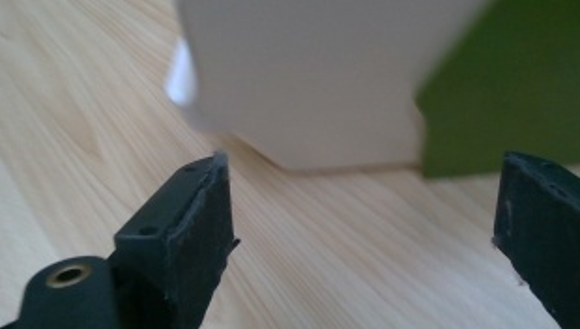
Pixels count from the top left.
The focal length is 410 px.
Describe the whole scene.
Two dark gripper fingers reach in from the lower left and right over a light surface with a wood grain. Beyond them, a large, blurry, pale grey or beige object stands beside a green one, with a small white shape at its left edge.

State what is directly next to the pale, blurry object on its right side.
A green object or panel.

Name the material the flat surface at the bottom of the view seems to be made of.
Light-coloured wood or wood laminate.

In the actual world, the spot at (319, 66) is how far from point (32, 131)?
181 mm

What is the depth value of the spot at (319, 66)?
149 mm

